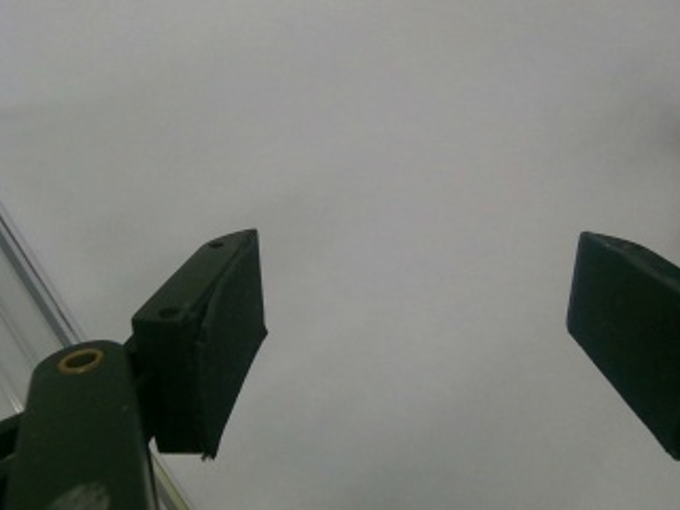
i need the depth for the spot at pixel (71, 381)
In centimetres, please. approx. 6.5 cm
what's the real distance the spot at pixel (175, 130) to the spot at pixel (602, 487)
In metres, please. approx. 0.265 m
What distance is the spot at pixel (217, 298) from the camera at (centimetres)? approx. 7.7 cm
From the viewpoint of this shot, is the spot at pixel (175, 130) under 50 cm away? yes
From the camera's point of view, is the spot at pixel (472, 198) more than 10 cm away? yes
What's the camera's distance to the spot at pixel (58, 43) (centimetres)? approx. 22.9 cm
